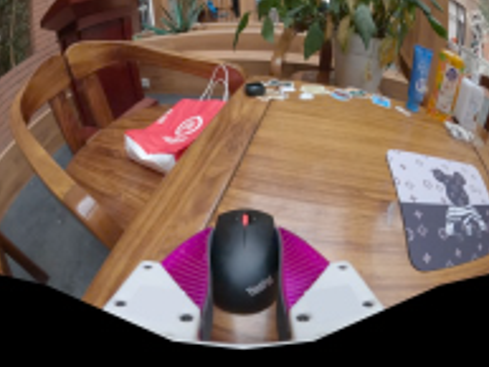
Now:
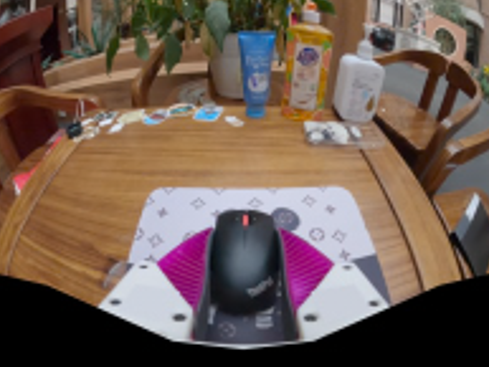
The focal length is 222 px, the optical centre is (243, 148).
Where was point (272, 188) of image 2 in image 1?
[447, 160]
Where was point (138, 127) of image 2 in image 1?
[329, 100]
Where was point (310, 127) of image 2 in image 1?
[449, 126]
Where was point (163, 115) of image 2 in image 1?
[344, 94]
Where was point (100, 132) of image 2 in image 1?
[289, 97]
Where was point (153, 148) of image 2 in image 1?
[359, 119]
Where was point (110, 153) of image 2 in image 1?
[319, 116]
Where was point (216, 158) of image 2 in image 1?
[410, 135]
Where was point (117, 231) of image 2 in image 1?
[376, 180]
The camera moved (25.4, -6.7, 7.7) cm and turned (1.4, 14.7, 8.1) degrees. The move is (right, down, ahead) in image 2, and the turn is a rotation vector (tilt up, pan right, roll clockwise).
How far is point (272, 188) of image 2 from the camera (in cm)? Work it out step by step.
In image 1: (447, 160)
Lens distortion: too large to triangulate
Depth by eye ≈ 27.3 cm
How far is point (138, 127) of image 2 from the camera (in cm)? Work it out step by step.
In image 1: (329, 100)
Lens distortion: too large to triangulate
Depth by eye ≈ 39.4 cm
